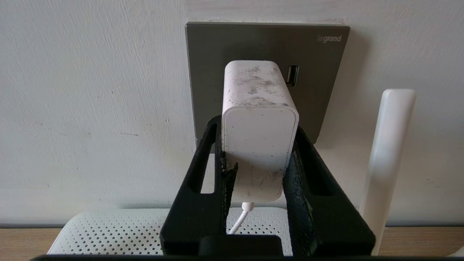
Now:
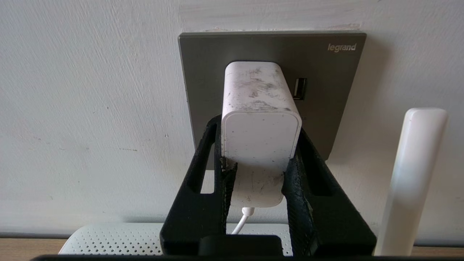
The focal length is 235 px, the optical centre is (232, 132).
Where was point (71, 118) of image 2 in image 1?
[75, 103]
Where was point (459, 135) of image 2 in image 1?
[427, 122]
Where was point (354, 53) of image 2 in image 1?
[340, 45]
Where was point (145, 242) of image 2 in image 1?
[143, 226]
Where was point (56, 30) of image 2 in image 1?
[68, 16]
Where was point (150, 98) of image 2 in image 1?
[154, 83]
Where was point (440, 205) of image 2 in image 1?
[413, 187]
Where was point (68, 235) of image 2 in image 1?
[63, 223]
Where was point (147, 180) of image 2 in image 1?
[146, 165]
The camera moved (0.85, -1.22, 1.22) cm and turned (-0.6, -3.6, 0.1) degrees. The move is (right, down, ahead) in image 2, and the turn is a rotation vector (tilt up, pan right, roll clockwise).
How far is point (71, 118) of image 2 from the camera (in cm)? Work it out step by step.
Match in image 1: (75, 103)
Lens distortion: small
Corrected for the turn = (75, 103) rotated by (0.6, 3.6, -0.1) degrees = (95, 102)
Shift in x = 95 - 71 = 24 px
Pixels from centre = 95 - 232 = -137 px
Depth = (focal length × move right - pixels from centre × move ahead) / shift = (235 × 0.85 - (-137) × 1.22) / 24 = (199.75 - (-167.14)) / 24 = 366.89 / 24 = 15.3 cm
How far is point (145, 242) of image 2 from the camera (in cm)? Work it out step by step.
Match in image 1: (143, 226)
Lens distortion: small
Corrected for the turn = (143, 226) rotated by (0.6, 3.6, -0.1) degrees = (160, 221)
Shift in y = 221 - 242 = -21 px
Pixels from centre = 221 - 132 = 89 px
Depth = (focal length × move down - pixels from centre × move ahead) / shift = (235 × (-1.22) - 89 × 1.22) / (-21) = (-286.7 - 108.58) / (-21) = -395.28 / (-21) = 18.8 cm
